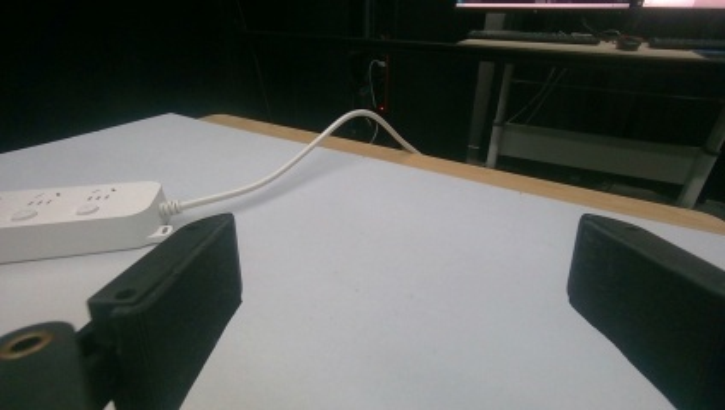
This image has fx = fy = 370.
Determine the distance from the surface at (722, 128) to the surface at (294, 52). (Unit: cm)
about 166.0 centimeters
Tell me the distance from the viewpoint to the strip at pixel (81, 219). (Unit: cm)
It may not be in the frame, in which case answer "can't see it".
about 28.2 centimeters
Could you work out the distance between the surface at (371, 190) and the surface at (442, 238), in cm?
about 11.1 centimeters
